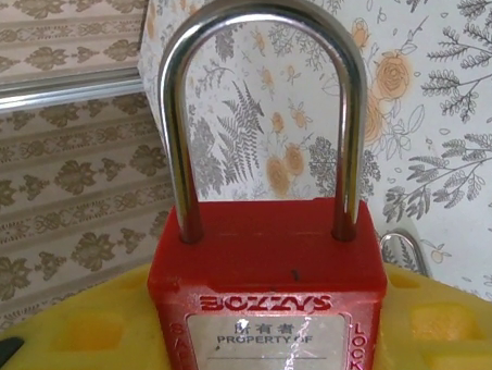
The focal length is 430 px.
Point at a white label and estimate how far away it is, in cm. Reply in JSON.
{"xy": [242, 350], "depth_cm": 7.5}
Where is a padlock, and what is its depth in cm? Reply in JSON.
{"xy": [268, 290], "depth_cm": 6.7}
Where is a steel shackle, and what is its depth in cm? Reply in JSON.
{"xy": [254, 7], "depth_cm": 5.9}
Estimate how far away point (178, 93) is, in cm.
6.7
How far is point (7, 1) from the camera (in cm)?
62.4
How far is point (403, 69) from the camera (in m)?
0.258
